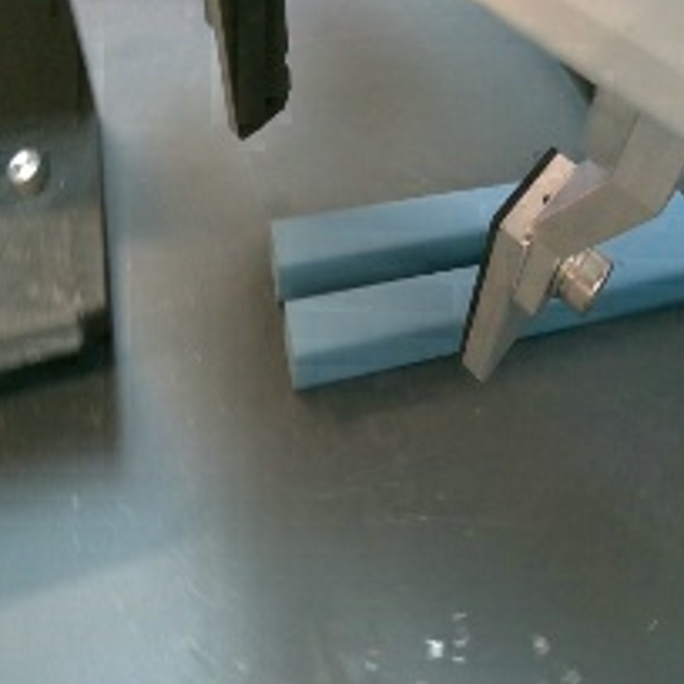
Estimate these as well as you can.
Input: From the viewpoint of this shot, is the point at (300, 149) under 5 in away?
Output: no
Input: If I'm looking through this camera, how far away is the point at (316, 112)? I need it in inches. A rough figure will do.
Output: 8 in, roughly.
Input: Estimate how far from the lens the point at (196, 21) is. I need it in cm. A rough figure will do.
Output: The camera is 23 cm from the point at (196, 21).
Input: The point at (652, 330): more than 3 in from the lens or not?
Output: yes
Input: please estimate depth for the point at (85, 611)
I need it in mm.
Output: It's roughly 126 mm from the lens.
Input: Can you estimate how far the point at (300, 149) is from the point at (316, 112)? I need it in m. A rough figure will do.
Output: About 0.02 m, straight-line.
